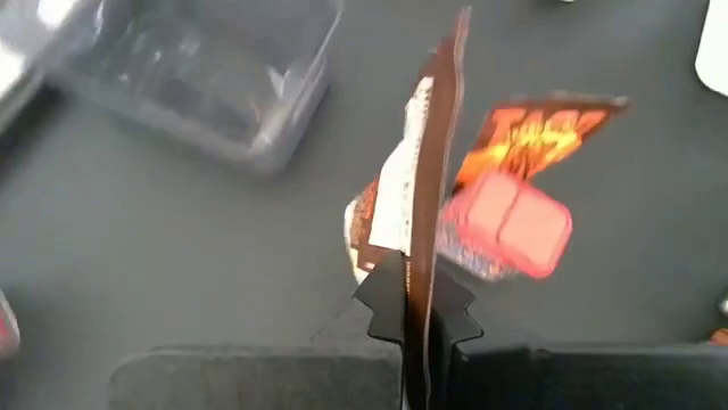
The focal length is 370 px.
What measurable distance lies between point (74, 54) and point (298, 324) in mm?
268

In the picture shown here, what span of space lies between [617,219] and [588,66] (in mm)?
152

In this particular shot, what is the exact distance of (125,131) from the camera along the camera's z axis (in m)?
0.306

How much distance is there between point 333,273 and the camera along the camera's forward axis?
11.56 inches

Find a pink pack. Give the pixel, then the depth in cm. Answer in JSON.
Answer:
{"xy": [507, 228], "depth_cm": 22.5}

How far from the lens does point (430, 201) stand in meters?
0.084

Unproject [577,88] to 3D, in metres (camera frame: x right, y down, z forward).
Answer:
(0.201, -0.115, 0.350)

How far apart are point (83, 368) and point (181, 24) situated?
294 millimetres

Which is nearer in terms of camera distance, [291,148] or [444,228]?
[444,228]

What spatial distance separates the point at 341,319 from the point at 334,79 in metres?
0.301

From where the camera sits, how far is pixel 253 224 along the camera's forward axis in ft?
0.977

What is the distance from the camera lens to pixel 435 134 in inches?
3.41

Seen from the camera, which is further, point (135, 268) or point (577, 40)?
point (577, 40)

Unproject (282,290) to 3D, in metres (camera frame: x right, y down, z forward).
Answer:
(-0.066, 0.064, 0.288)

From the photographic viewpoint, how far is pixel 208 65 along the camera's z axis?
0.326 metres

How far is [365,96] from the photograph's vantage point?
0.332 metres

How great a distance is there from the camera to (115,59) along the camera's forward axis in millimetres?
314

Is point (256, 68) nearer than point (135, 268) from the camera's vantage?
No
